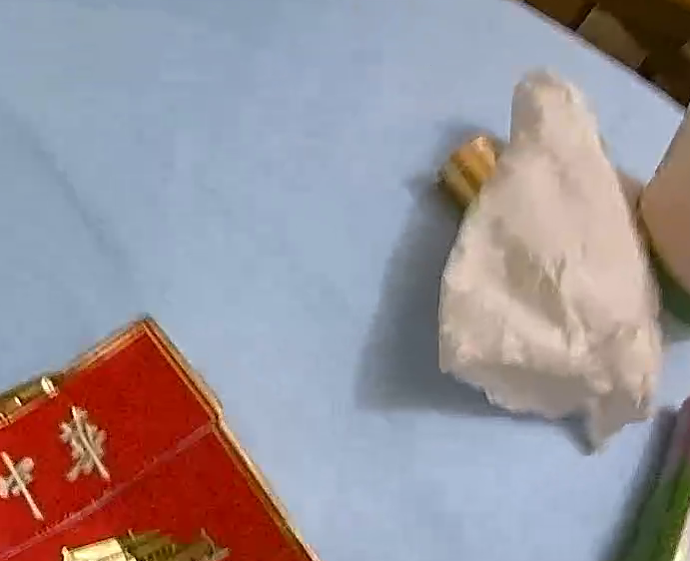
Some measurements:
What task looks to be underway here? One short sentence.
Probably tidying or picking up items from a tabletop, though no grasp is in view.

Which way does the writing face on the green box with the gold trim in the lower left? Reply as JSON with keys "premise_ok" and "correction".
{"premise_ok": false, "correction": "The gold-trimmed box in the lower left is red, not green."}

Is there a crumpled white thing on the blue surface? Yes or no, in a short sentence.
Yes, a crumpled white item is lying on it.

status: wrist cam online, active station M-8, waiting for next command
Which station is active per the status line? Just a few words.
Station M-8

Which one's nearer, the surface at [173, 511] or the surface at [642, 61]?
The surface at [173, 511]

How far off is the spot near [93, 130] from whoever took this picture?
5.7 inches

